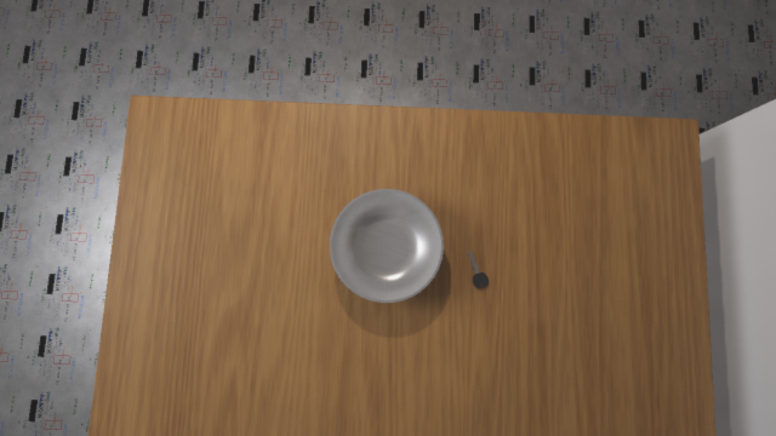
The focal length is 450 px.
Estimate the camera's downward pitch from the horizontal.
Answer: 82°.
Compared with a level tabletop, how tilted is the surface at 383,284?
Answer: 40°.
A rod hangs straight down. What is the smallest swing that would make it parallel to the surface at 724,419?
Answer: 0°.
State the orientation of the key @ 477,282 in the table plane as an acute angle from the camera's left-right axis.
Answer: 71°.
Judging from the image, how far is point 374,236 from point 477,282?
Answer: 15 centimetres.
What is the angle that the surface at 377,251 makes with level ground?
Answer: 0°.
